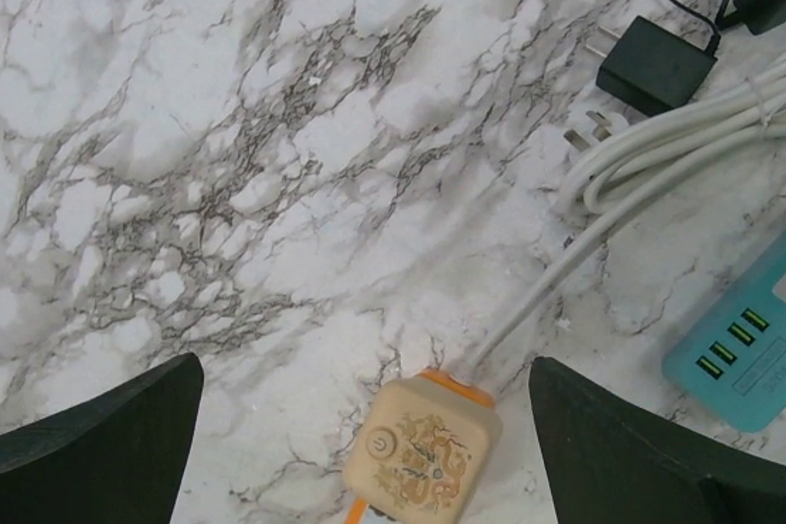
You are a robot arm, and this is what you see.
The physical width of the black plug adapter near x=655, y=70 comes out to 4.9 cm.
In the real scene, the beige cube plug adapter near x=431, y=431 and the black plug adapter near x=655, y=70 are separated by 22.1 cm, point to point.
From where the picture was taken, the beige cube plug adapter near x=431, y=431 is about 24.5 cm away.
